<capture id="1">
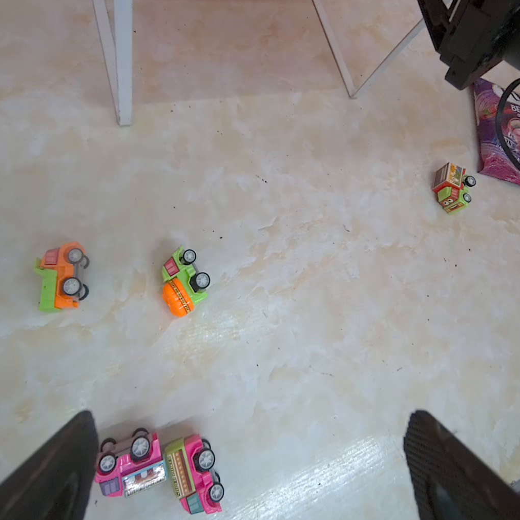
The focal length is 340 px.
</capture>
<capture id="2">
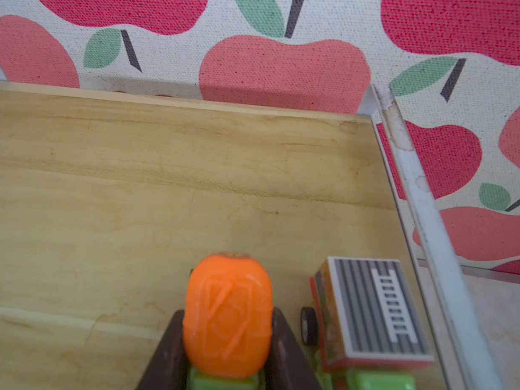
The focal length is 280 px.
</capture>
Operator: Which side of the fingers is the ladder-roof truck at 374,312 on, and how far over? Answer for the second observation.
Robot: 4.7 cm to the right.
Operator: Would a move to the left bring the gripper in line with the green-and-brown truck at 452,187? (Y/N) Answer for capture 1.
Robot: N.
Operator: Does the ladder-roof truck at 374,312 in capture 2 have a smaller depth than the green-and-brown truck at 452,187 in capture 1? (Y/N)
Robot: Y.
